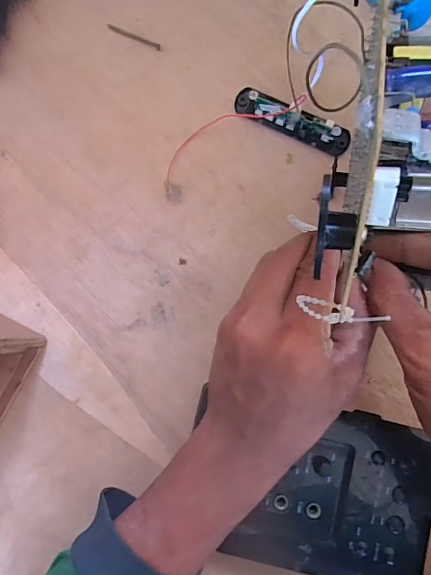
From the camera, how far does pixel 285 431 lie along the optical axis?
21.7 centimetres

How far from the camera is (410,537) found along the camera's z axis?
0.272 m

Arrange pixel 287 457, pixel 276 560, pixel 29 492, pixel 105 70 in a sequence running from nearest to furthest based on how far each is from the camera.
pixel 287 457 → pixel 276 560 → pixel 29 492 → pixel 105 70

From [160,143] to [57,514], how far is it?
1.043ft

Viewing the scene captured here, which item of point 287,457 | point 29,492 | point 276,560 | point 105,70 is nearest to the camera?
point 287,457

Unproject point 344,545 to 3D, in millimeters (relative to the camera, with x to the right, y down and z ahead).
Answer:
(86, 172, 269)

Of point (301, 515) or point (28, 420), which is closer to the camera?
point (301, 515)

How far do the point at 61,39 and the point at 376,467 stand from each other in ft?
1.417

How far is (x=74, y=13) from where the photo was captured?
0.363 metres

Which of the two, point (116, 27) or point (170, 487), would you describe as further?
point (116, 27)

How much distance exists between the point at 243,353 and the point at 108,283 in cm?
17.2

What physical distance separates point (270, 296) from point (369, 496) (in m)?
0.167

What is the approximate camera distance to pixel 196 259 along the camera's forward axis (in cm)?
34.1

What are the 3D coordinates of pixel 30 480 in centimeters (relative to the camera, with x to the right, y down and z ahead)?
(-14.9, 15.5, 32.2)

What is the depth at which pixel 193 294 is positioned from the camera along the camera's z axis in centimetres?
34.0

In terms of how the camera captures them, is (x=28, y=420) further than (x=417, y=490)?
Yes

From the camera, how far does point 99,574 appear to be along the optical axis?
23.9 cm

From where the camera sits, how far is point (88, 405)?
32.9cm

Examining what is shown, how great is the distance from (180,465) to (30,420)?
0.498 feet

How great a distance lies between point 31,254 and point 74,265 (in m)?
0.037

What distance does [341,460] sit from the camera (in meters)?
0.277

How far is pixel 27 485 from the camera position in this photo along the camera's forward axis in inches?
12.68

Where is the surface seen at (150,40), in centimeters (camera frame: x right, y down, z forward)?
(-5.8, -21.9, 36.0)
